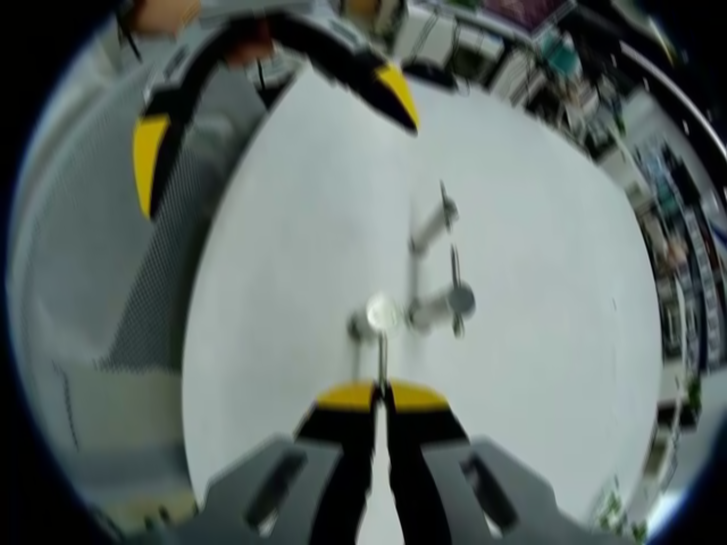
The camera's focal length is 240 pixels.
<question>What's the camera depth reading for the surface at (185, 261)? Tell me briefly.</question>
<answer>17.0 centimetres from the camera.</answer>
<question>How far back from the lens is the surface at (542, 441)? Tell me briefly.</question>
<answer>17.2 centimetres from the camera.</answer>
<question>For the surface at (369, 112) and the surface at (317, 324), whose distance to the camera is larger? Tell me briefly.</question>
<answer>The more distant is the surface at (369, 112).</answer>
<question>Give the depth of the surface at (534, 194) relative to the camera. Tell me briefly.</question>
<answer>28.3 centimetres from the camera.</answer>
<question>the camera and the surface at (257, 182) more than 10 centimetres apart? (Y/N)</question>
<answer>Y</answer>
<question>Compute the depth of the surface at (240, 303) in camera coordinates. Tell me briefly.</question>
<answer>I'd estimate 16.1 centimetres.</answer>
